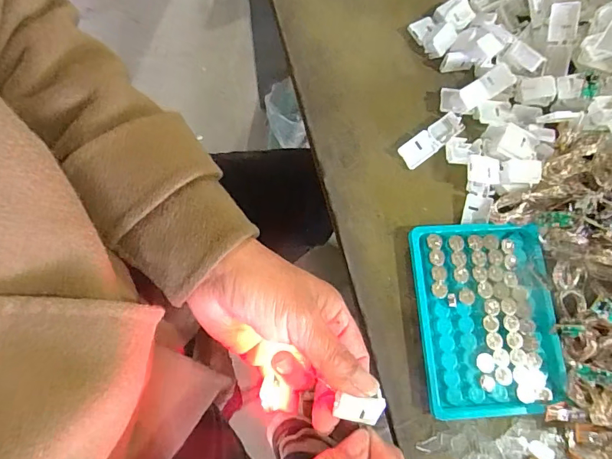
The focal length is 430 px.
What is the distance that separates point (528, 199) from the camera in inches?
12.01

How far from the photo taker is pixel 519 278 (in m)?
0.30

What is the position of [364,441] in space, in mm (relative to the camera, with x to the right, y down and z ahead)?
(32, 116, 234)

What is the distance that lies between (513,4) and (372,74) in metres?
0.13

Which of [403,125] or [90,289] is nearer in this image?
[90,289]

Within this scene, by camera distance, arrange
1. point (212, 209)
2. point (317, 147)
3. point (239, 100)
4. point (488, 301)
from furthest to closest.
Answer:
point (239, 100), point (317, 147), point (488, 301), point (212, 209)

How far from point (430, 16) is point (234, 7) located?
2.973 feet

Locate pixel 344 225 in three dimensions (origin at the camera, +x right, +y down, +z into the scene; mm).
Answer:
(29, -3, 320)

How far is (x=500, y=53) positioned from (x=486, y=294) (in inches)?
7.54

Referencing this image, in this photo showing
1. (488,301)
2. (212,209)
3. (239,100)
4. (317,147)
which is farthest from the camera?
(239,100)

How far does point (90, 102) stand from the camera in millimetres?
250

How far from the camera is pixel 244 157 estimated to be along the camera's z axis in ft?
1.86

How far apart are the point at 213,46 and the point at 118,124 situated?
0.97 meters

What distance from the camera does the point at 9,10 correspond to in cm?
23.7

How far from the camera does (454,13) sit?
1.142 ft

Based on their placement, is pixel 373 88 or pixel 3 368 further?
pixel 373 88

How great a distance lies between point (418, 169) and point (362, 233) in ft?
0.23

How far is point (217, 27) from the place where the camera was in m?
1.11

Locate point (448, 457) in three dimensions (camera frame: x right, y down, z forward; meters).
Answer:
(0.094, 0.150, 0.282)

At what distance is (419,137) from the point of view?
32.8 centimetres

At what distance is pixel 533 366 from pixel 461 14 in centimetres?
27.4

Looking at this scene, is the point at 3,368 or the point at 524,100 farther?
the point at 524,100

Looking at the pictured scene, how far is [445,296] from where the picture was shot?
296 mm
